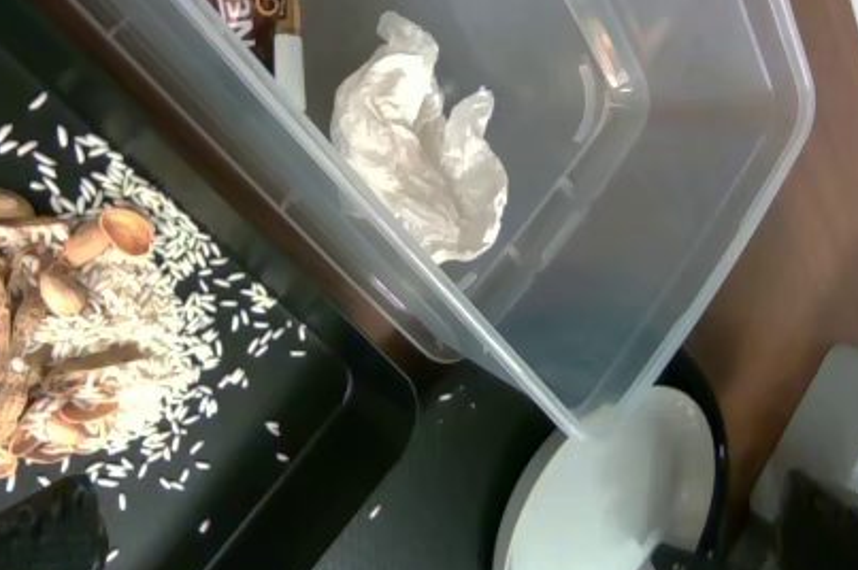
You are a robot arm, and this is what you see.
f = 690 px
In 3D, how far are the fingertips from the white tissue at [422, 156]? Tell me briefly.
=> My estimate: 174 mm.
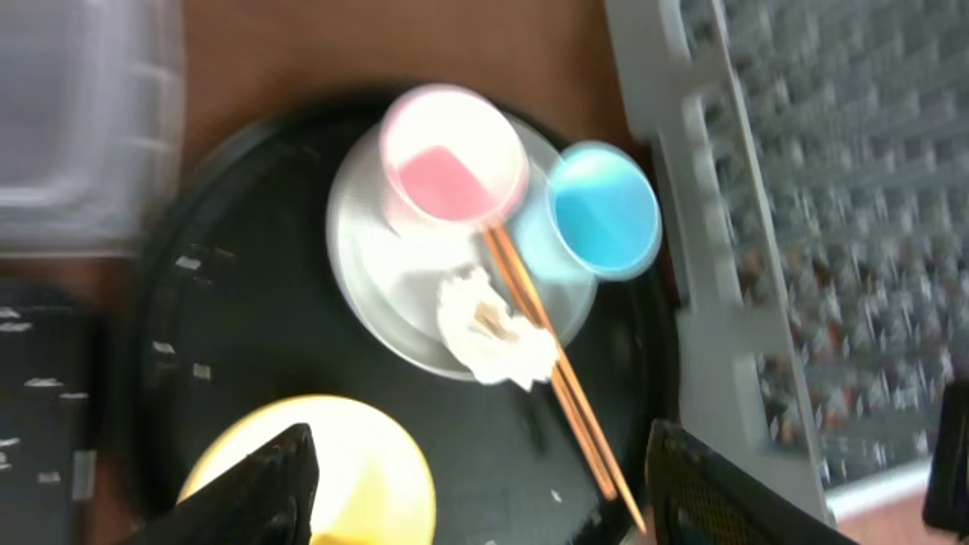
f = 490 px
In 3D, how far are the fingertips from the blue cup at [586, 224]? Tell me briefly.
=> My estimate: 253 mm.
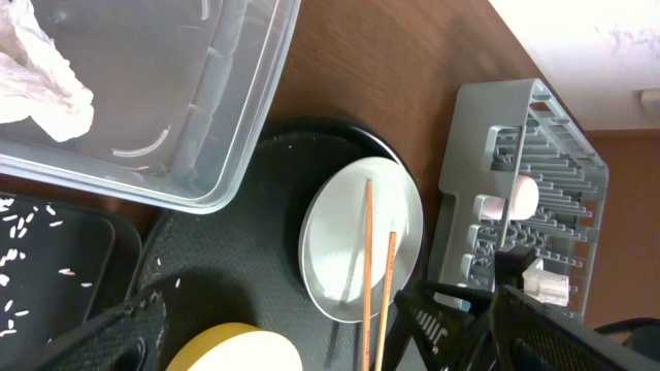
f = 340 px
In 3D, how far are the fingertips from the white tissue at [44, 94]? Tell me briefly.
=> My estimate: 175 mm.
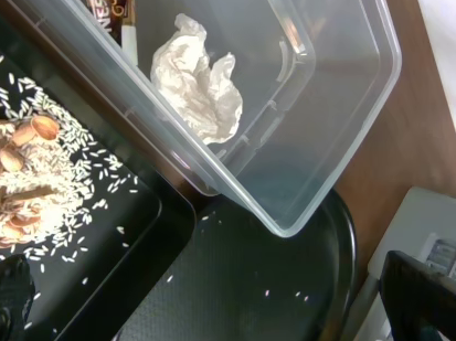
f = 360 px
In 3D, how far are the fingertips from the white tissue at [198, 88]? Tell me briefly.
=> My estimate: 174 mm.
